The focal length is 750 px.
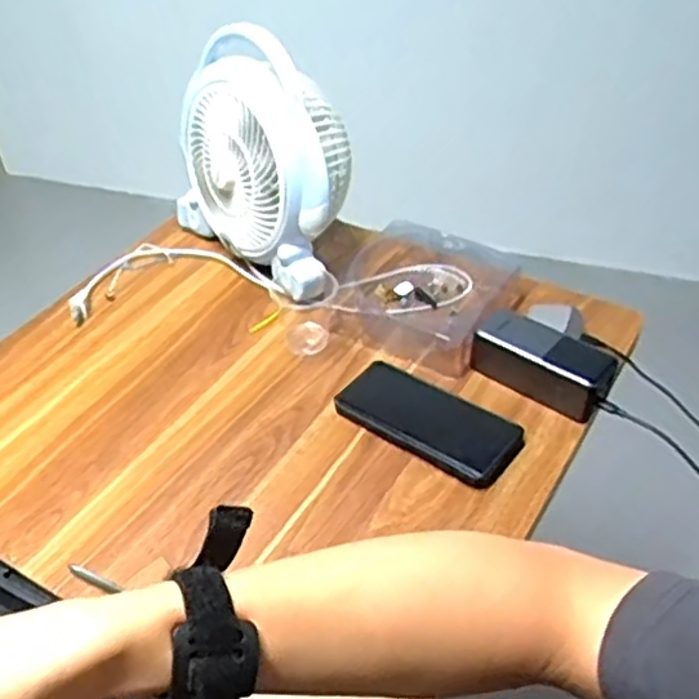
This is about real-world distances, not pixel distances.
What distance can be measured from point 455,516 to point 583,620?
29.7 centimetres

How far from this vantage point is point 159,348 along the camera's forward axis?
2.688 feet

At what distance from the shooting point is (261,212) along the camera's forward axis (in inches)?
33.61

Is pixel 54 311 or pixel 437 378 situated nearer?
pixel 437 378

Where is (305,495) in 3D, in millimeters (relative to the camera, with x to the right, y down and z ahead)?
(-40, 130, 660)

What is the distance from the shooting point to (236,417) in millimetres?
742

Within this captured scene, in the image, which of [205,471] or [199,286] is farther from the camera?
[199,286]

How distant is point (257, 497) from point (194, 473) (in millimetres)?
66

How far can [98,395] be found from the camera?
2.494ft

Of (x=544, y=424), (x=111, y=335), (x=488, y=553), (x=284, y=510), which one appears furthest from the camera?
(x=111, y=335)

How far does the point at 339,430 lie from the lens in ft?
2.360

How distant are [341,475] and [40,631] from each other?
415mm

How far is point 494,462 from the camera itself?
67.4cm

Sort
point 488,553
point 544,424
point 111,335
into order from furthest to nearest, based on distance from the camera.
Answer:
point 111,335 > point 544,424 > point 488,553

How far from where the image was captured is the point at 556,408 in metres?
0.736

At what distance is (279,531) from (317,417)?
0.139m

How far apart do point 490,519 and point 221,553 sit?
360mm

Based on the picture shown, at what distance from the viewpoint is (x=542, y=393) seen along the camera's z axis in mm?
740

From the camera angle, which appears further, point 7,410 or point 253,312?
point 253,312

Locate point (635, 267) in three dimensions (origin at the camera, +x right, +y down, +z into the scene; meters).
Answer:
(0.736, -0.209, 2.032)

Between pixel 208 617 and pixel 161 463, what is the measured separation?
407mm

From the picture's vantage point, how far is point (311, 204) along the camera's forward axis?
810 mm

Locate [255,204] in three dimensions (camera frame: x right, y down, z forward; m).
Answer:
(-0.107, -0.164, 0.855)
